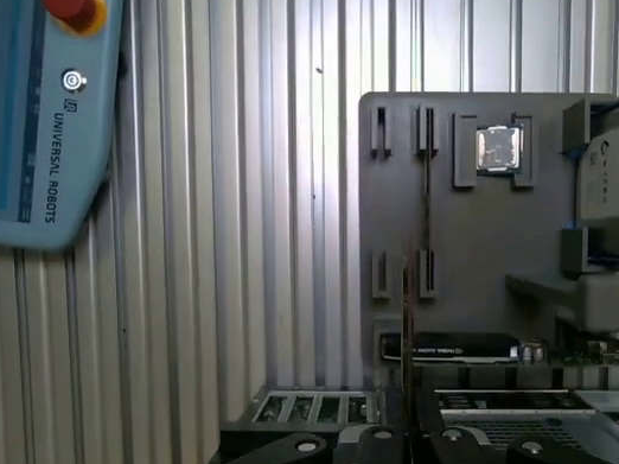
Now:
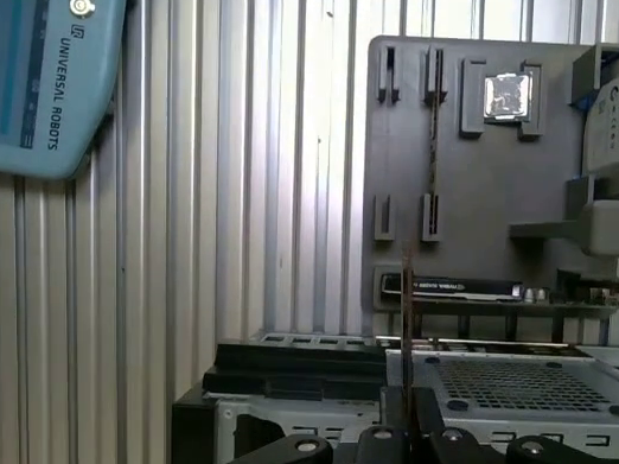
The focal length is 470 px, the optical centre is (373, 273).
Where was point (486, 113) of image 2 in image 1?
[479, 165]
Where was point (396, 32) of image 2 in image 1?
[386, 87]
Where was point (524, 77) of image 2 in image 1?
[515, 130]
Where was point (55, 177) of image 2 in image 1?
[53, 248]
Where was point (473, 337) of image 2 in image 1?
[473, 386]
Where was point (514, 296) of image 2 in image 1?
[512, 357]
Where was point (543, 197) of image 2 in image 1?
[538, 246]
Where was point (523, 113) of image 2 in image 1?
[515, 165]
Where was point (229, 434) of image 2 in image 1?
out of view
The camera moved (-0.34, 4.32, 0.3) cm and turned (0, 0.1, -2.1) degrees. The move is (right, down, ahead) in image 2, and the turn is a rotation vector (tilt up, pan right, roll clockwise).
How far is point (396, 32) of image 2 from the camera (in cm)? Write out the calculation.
Match in image 1: (386, 87)
Lens distortion: small
Corrected for the turn = (386, 87) rotated by (0, -0.1, 2.1) degrees = (392, 88)
Disparity in y = 88 - 32 = 56 px
Pixels from centre = 88 - 273 = -185 px
Depth = (focal length × move down - pixels from centre × move ahead) / disparity = (470 × 4.32 - (-185) × 0.3) / 56 = (2030.4 - (-55.5)) / 56 = 2085.9 / 56 = 37.2 cm
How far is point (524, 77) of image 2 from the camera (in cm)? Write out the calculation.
Match in image 1: (515, 130)
Lens distortion: small
Corrected for the turn = (515, 130) rotated by (0, -0.1, 2.1) degrees = (519, 135)
Disparity in y = 135 - 77 = 58 px
Pixels from centre = 135 - 273 = -138 px
Depth = (focal length × move down - pixels from centre × move ahead) / disparity = (470 × 4.32 - (-138) × 0.3) / 58 = (2030.4 - (-41.4)) / 58 = 2071.8 / 58 = 35.7 cm
